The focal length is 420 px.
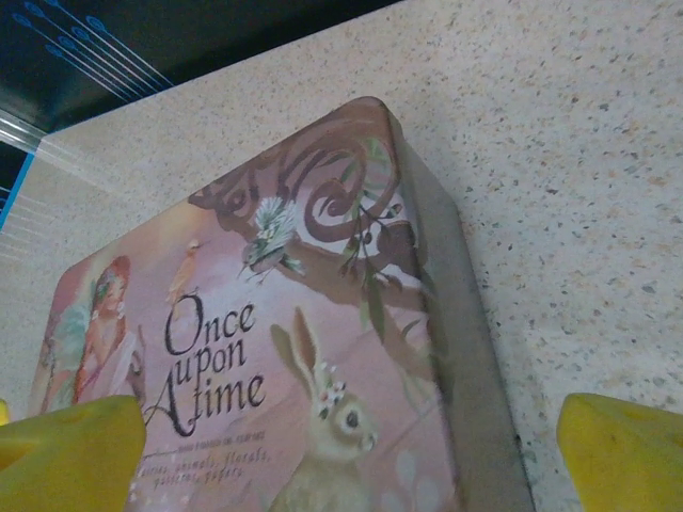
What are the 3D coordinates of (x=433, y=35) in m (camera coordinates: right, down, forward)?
(0.060, -0.149, 0.274)

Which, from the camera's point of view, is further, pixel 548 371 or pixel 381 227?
pixel 548 371

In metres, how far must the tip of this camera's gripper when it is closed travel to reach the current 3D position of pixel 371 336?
0.036

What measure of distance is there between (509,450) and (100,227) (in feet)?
1.519

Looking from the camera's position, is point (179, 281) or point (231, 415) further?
point (179, 281)

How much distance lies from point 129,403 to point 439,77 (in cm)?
24.8

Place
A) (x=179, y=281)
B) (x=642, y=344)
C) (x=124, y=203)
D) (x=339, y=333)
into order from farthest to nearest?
(x=124, y=203) → (x=179, y=281) → (x=642, y=344) → (x=339, y=333)

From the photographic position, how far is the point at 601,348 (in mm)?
166

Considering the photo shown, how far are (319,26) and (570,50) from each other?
225 millimetres

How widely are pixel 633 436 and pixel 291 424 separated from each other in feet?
0.305

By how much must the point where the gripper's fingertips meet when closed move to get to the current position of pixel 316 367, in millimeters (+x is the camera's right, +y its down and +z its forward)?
(-10, 0, 41)

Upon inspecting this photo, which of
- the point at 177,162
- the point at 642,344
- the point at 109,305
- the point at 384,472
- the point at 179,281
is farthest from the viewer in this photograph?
the point at 177,162

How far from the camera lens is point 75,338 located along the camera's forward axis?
0.229 m

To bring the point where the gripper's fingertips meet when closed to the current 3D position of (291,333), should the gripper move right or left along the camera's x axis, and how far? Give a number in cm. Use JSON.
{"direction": "left", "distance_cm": 1.9}

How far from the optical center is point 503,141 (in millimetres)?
221

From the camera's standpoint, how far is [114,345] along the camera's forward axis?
205 millimetres

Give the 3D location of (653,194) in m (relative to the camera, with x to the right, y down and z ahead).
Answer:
(0.130, -0.028, 0.173)

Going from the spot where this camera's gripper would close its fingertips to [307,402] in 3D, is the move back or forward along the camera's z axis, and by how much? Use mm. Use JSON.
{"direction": "forward", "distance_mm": 38}

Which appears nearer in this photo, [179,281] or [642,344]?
[642,344]

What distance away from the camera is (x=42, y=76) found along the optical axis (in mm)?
552

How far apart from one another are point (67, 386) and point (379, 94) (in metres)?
0.255

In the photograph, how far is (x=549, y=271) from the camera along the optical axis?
0.186 metres

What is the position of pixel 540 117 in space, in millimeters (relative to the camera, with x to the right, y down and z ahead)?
(101, -73, 213)

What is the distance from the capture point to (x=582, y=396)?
86 millimetres

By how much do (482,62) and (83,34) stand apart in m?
0.440

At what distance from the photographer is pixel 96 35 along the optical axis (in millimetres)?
449

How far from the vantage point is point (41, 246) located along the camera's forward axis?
21.39 inches
